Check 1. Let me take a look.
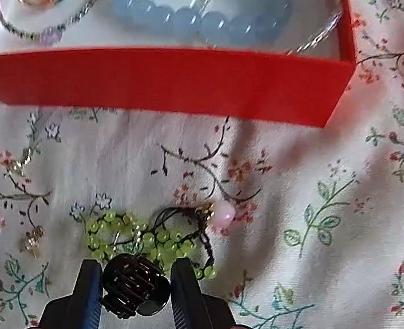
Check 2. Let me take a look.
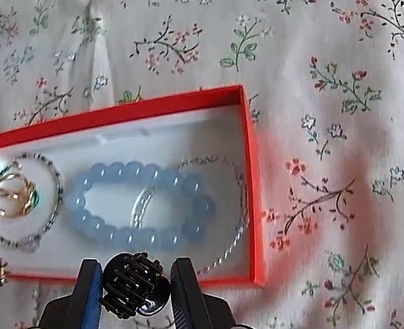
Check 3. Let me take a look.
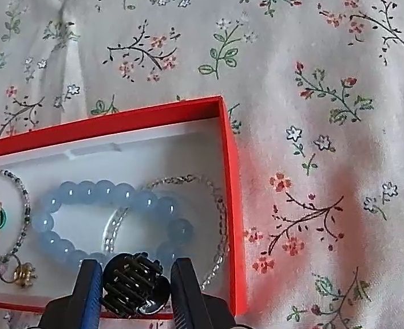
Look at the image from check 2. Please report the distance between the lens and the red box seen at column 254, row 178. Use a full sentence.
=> The z-distance from the camera to the red box seen at column 254, row 178 is 156 millimetres.
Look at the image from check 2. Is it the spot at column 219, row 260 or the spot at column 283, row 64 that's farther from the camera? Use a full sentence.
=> Measured from the camera, the farther of the spot at column 219, row 260 and the spot at column 283, row 64 is the spot at column 283, row 64.
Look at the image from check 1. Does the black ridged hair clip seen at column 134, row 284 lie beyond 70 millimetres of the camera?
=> yes
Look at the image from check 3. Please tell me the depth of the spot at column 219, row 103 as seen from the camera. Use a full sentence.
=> The range from the camera to the spot at column 219, row 103 is 155 millimetres.
